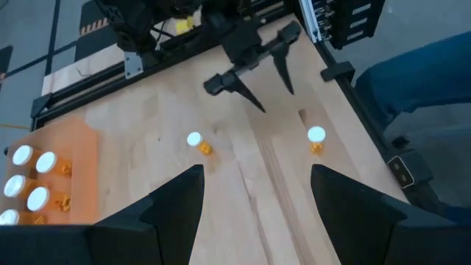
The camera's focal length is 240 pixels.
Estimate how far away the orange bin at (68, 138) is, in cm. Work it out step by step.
Physical size ≈ 19.3 cm
Edges: (6, 170), (96, 170)
Size in pixels = 96 − 6 = 90 px
Depth = focal length × physical size / size in pixels = 240 × 19.3 / 90 = 51.5 cm
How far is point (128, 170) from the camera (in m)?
0.510
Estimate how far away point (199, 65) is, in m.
0.578
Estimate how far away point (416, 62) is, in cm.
61.9
